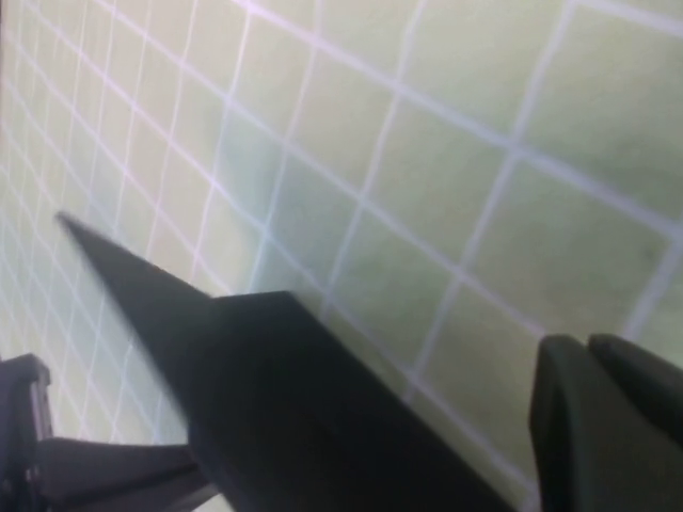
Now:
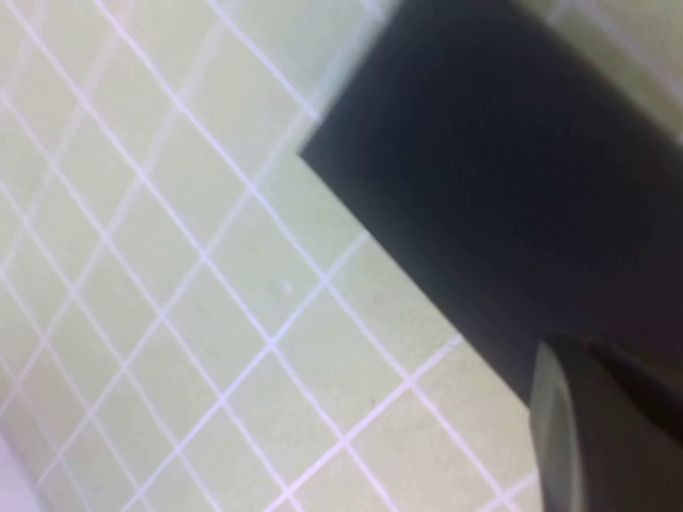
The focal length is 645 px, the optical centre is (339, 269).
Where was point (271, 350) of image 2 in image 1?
out of view
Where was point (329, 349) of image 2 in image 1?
out of view
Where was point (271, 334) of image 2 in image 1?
out of view
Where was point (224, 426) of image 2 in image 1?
out of view
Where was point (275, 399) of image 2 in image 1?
out of view
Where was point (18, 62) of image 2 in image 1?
[103, 341]
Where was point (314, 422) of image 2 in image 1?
out of view
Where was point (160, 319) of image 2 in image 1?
out of view
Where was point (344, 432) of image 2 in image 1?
out of view
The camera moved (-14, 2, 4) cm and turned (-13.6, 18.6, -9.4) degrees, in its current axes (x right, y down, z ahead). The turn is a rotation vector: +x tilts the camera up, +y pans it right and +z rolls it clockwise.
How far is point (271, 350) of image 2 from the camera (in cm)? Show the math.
Same point in image 1: out of view, so can't triangulate
Estimated depth ~ 27.8 cm
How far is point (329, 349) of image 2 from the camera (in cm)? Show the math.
Same point in image 1: out of view, so can't triangulate
Estimated depth ~ 26.0 cm
